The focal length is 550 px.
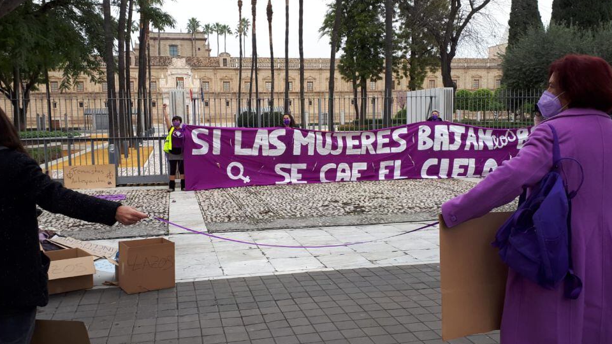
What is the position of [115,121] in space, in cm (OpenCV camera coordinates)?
(-514, -136, 1459)

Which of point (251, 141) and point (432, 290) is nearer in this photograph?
point (432, 290)

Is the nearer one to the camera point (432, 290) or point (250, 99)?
point (432, 290)

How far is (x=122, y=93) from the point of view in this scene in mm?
20779

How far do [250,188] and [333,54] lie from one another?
15524mm

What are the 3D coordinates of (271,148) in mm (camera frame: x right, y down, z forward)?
(-789, -528, 12357)

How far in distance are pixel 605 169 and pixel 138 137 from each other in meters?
12.0

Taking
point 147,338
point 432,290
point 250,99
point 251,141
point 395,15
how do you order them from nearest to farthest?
point 147,338
point 432,290
point 251,141
point 250,99
point 395,15

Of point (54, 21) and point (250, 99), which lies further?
point (54, 21)

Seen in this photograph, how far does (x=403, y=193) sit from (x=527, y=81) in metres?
17.3

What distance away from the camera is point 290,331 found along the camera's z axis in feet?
14.1

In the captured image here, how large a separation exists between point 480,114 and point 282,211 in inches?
523

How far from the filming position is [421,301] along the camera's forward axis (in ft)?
16.3

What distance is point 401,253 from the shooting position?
6768 millimetres

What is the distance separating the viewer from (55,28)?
18.6m

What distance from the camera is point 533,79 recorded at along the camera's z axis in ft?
85.4

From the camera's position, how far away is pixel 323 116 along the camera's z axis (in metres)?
15.6

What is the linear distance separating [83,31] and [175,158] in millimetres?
10864

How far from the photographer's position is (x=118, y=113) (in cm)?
1357

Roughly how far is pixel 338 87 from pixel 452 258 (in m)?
57.3

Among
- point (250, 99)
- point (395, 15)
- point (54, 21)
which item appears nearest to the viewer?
point (250, 99)

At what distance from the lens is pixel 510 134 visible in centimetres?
1402

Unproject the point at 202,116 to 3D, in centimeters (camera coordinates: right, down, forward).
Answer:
(-272, -146, 1424)
